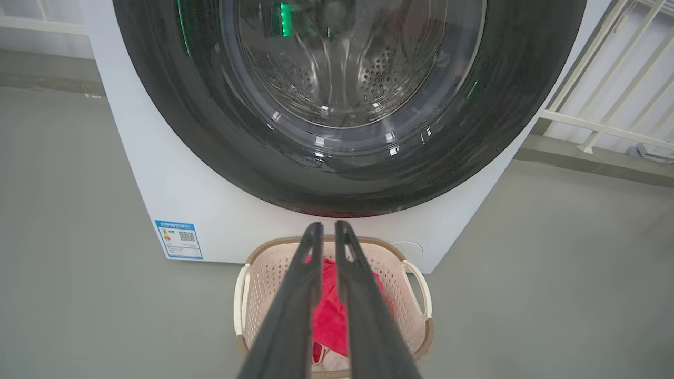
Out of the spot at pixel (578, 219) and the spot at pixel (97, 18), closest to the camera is the spot at pixel (97, 18).
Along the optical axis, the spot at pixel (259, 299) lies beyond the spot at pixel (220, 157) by 12 centimeters.
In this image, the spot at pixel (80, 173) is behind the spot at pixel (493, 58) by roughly 32 centimeters.
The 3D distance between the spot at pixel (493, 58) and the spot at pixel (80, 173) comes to 86 centimeters.
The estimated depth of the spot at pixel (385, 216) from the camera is 45 centimeters.
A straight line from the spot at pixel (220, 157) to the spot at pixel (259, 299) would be 26 centimeters long.
